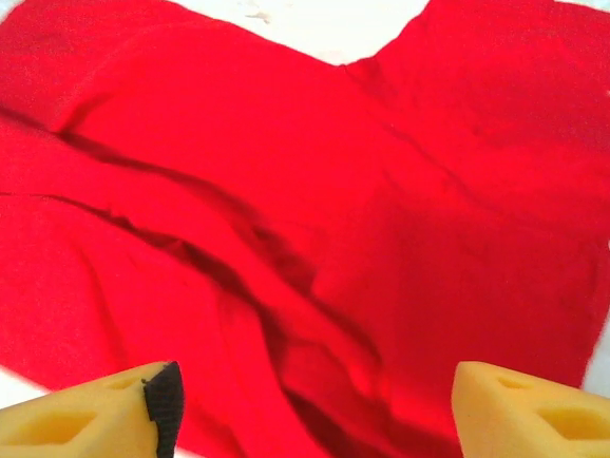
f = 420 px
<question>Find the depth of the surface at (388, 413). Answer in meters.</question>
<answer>0.199 m</answer>
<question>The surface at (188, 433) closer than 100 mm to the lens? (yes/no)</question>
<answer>no</answer>
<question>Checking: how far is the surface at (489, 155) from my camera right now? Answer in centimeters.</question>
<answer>26.0 cm</answer>
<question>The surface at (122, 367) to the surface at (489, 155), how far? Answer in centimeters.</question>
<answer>25.2 cm</answer>
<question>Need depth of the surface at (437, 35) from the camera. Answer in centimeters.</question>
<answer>31.4 cm</answer>
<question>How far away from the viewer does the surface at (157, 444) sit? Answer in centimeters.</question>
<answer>8.3 cm</answer>
